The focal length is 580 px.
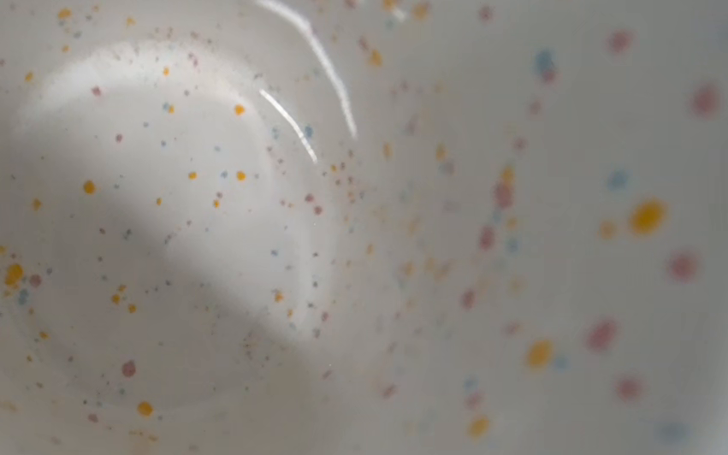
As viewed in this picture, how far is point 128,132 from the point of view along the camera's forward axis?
10.9 centimetres

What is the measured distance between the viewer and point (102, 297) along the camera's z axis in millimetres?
107

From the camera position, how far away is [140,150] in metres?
0.109

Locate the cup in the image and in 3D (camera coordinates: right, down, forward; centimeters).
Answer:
[168,209], at (-3.8, -0.4, 11.0)

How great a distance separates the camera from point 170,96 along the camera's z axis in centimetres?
11.2

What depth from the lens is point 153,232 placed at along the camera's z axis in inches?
4.31

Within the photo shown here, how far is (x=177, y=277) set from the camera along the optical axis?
112mm

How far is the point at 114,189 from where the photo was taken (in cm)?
10.7

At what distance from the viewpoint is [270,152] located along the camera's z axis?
0.116m
